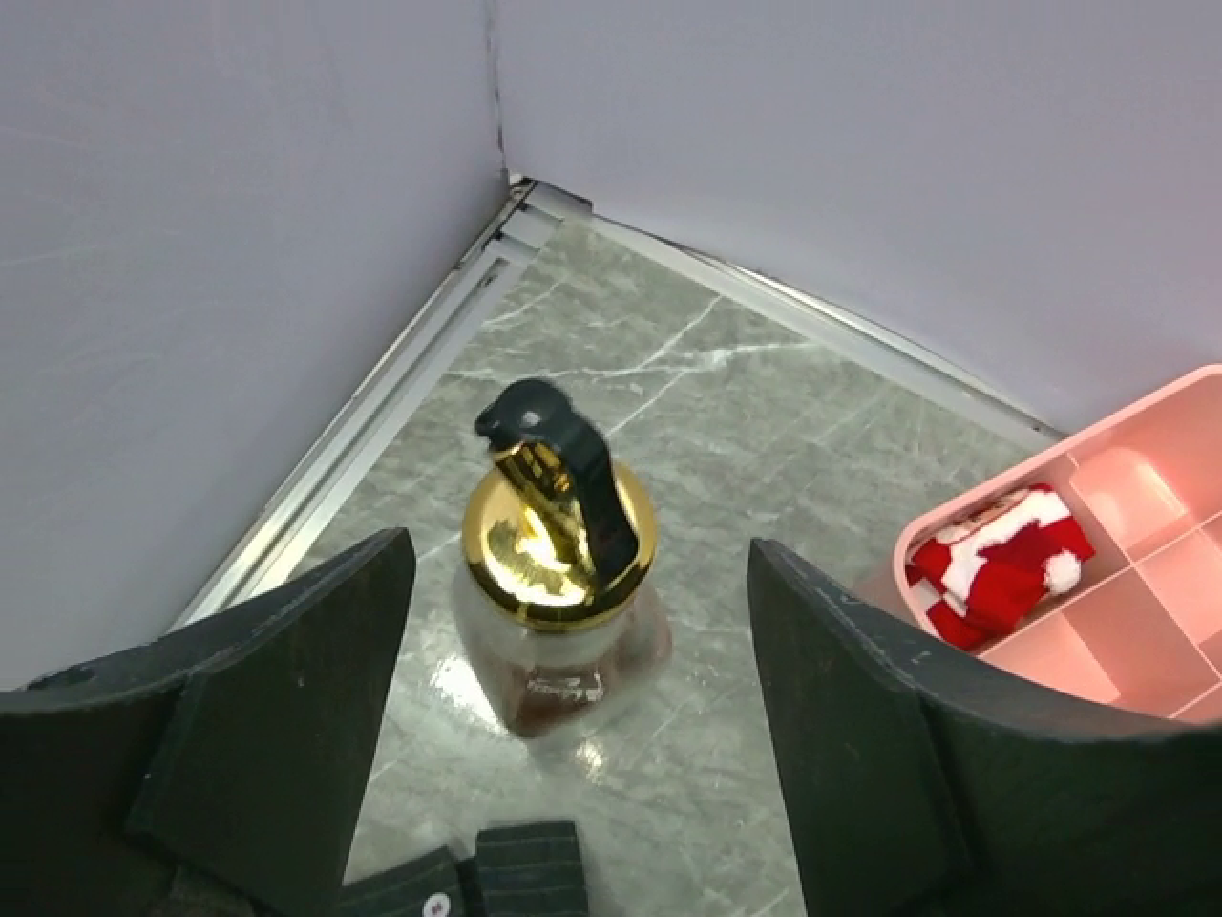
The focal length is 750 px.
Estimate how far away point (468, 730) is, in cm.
36.5
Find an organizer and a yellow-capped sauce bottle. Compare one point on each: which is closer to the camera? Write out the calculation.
Organizer: pixel (1131, 640), depth ≈ 36.5 cm
Yellow-capped sauce bottle: pixel (562, 621), depth ≈ 13.2 cm
Comparison: 13.2 < 36.5
Closer: yellow-capped sauce bottle
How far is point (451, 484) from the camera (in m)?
0.414
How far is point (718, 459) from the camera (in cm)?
43.0
